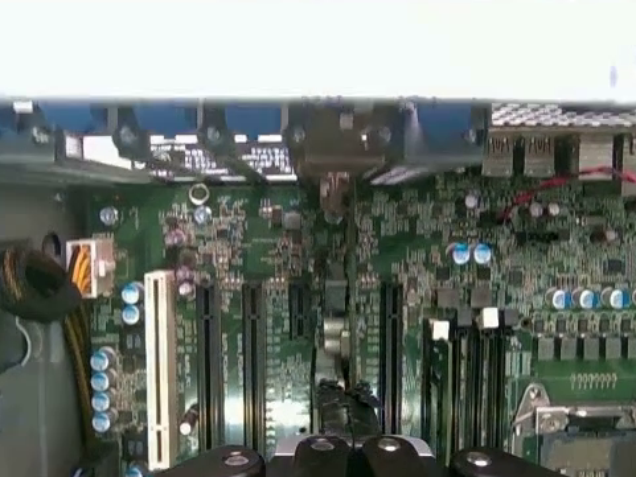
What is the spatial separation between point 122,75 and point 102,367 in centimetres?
17.9

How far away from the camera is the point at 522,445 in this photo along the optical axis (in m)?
0.238

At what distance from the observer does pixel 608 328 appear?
0.237 metres

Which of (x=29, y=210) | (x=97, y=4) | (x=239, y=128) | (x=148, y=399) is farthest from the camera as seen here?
(x=148, y=399)

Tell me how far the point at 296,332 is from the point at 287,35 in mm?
167

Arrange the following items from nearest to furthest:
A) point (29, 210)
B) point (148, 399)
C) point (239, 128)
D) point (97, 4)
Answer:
point (97, 4) → point (239, 128) → point (29, 210) → point (148, 399)

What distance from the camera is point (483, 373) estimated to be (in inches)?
9.29

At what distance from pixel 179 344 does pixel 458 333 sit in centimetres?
12.3

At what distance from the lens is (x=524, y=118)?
18.4 centimetres

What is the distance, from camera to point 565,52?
0.273ft

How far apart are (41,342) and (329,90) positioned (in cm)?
17.2

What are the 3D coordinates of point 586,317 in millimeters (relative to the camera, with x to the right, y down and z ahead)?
(123, 36, 237)

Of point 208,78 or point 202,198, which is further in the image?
point 202,198

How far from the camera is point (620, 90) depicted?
84mm

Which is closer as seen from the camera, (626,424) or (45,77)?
(45,77)

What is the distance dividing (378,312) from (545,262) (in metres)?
0.079

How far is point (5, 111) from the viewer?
11.6 cm

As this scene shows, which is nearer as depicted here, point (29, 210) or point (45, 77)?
point (45, 77)

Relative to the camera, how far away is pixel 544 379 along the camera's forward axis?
23.7 cm

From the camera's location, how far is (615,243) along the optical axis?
0.771 ft

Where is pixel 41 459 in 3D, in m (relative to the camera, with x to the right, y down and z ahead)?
(-0.110, 0.088, 0.206)

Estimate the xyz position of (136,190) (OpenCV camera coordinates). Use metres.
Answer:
(-0.081, -0.021, 0.232)

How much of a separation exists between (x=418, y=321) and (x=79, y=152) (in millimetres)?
161
